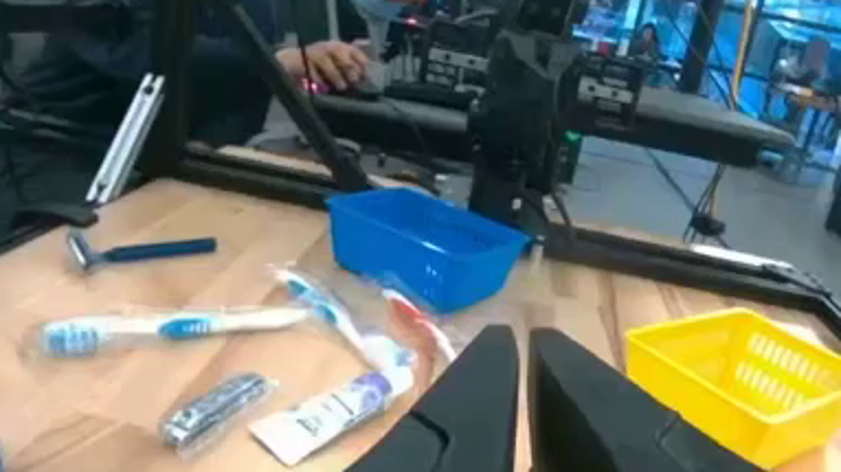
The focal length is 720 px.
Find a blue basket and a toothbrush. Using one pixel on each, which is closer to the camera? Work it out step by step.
Blue basket: pixel (411, 240), depth ≈ 57.6 cm
Toothbrush: pixel (73, 336), depth ≈ 42.8 cm
Comparison: 42.8 < 57.6
Closer to the camera: toothbrush
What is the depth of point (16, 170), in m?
0.778
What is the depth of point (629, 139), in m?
1.112
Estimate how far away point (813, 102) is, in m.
4.662
